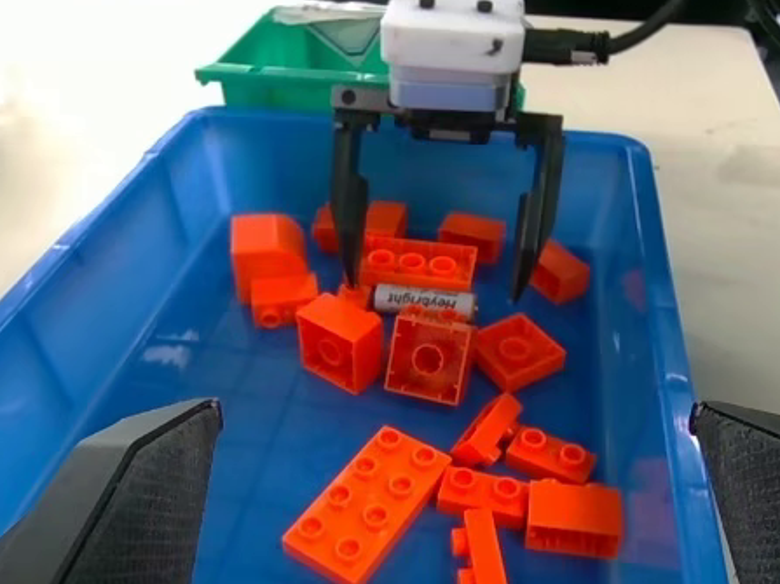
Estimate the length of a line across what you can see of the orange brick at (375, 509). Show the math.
Physical size ~ 2.9 cm
Opposite edges: (335, 479), (403, 531)
Apparent size = sqrt((403 - 335)**2 + (531 - 479)**2) = 86 px
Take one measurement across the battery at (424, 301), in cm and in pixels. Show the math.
Physical size ~ 4.4 cm
Opposite edges: (373, 297), (474, 306)
Apparent size = sqrt((474 - 373)**2 + (306 - 297)**2) = 101 px
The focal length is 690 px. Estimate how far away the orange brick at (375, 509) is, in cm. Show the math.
Distance from the camera = focal length * physical size / apparent size = 690 * 2.9 / 86 = 23.3 cm
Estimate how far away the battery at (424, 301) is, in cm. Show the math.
Distance from the camera = focal length * physical size / apparent size = 690 * 4.4 / 101 = 30.1 cm
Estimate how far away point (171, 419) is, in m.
0.085
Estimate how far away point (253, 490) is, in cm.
24.3
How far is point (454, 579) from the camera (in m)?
0.217
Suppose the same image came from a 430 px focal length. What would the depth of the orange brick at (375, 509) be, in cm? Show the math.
Distance from the camera = focal length * physical size / apparent size = 430 * 2.9 / 86 = 14.5 cm
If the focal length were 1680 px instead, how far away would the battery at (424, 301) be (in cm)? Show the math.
Distance from the camera = focal length * physical size / apparent size = 1680 * 4.4 / 101 = 73.2 cm
